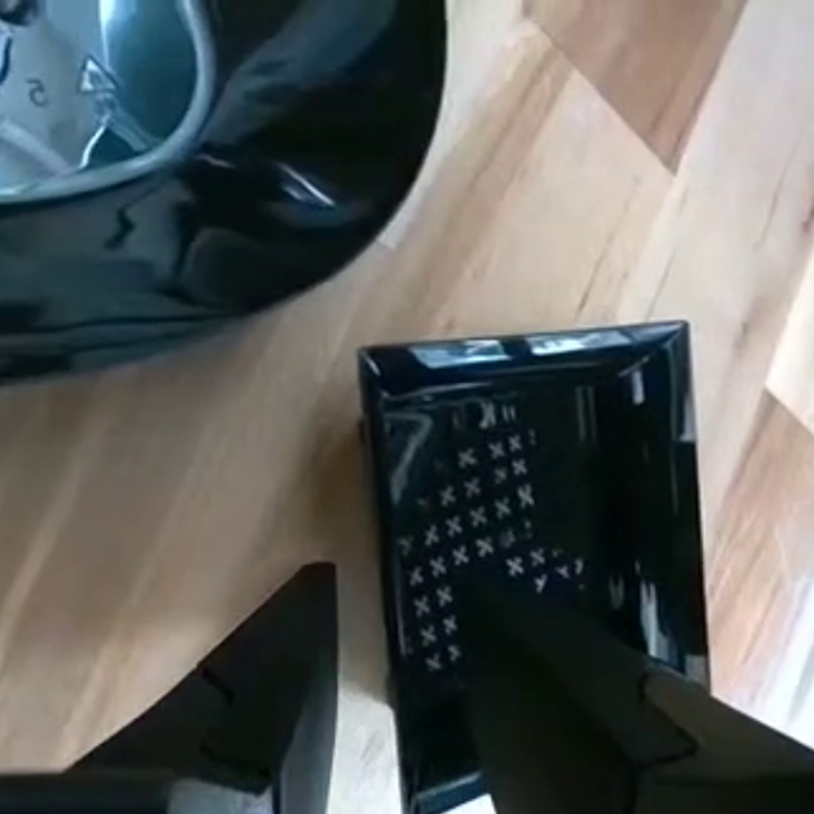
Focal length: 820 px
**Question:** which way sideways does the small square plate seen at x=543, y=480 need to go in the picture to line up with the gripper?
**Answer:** left

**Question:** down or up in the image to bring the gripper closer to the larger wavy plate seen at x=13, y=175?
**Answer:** up

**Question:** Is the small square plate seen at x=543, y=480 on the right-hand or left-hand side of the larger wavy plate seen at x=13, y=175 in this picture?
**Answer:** right

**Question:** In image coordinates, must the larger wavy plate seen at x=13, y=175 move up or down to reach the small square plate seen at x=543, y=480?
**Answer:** down

